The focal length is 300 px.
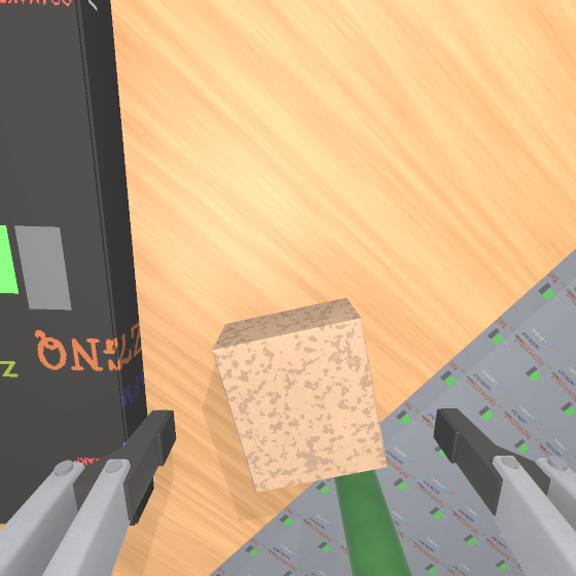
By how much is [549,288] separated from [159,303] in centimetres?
126.4

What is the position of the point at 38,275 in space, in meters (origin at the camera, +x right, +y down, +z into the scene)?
(-0.095, -0.005, 0.115)

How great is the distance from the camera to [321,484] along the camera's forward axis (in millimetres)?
1181

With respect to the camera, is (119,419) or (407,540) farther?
(407,540)

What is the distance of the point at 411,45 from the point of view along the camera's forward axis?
11.5 cm

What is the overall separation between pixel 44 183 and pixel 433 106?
0.490ft

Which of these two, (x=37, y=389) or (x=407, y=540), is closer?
(x=37, y=389)

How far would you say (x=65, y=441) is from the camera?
132 millimetres

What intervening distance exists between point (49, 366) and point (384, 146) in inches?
6.47

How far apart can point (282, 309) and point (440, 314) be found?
0.074m

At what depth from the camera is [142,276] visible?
13.6cm

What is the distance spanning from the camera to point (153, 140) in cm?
12.2

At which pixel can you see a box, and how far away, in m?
(301, 394), 0.118 m

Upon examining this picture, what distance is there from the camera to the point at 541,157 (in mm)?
126

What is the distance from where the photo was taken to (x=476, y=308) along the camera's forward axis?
0.463 feet

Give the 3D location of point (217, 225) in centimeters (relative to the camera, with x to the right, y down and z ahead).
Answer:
(-3.1, -2.7, 13.1)

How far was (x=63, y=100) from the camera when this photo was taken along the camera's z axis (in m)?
0.101
